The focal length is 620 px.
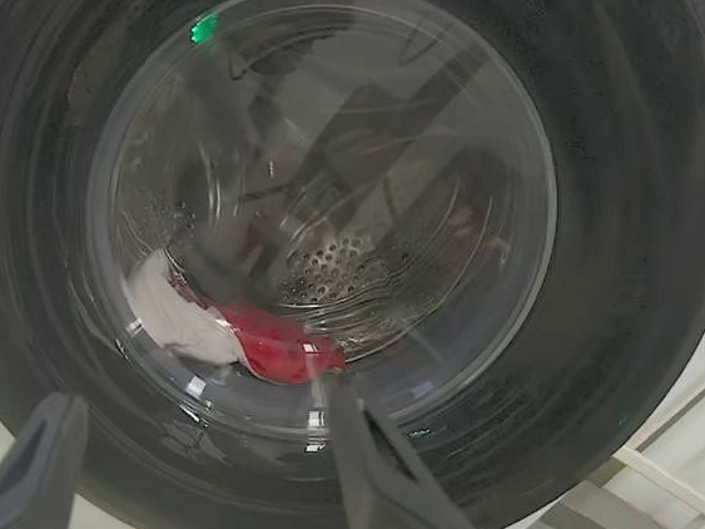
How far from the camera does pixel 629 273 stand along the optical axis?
385 mm

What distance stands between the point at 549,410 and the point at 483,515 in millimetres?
86

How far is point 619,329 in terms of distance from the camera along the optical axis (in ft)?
1.295

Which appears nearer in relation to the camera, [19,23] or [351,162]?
[19,23]

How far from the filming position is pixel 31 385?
1.165 feet

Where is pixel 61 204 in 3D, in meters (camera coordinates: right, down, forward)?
(-0.170, -0.036, 0.340)

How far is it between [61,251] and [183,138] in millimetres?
104

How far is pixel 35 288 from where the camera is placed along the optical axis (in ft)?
1.115

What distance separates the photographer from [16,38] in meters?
0.283

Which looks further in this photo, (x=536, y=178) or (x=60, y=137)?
(x=536, y=178)

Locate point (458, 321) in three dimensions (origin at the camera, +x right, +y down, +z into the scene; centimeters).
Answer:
(7.1, 4.0, 45.7)

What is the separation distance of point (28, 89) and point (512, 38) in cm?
25.1

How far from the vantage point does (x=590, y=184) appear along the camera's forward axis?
0.373 meters

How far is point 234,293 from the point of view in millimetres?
456

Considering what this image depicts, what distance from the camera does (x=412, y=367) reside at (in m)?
0.465

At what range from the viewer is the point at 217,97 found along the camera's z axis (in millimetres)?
370

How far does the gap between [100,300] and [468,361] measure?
0.254m

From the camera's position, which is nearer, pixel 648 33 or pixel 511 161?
pixel 648 33

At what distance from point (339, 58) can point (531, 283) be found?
0.188 meters

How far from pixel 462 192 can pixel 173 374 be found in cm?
23.3

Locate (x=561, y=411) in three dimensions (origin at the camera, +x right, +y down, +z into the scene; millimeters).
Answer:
(125, 91, 412)
